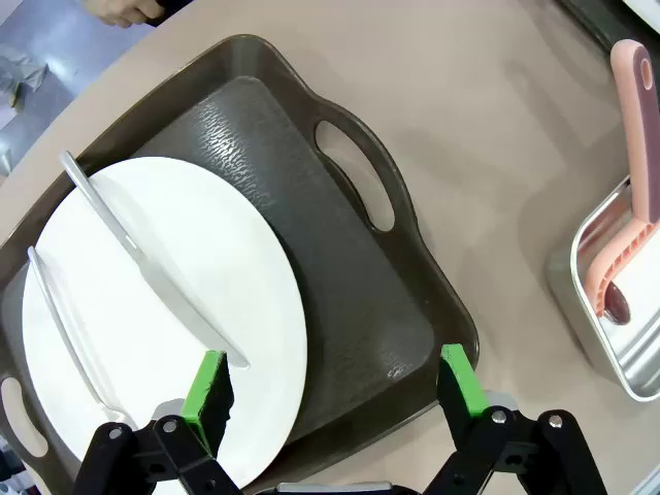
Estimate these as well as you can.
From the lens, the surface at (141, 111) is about 242 millimeters away.
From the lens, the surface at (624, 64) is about 121 millimeters away.
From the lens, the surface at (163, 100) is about 244 millimeters away.
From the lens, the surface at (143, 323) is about 238 millimeters away.
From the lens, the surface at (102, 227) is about 244 millimeters away.
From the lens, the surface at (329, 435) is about 219 millimeters away.
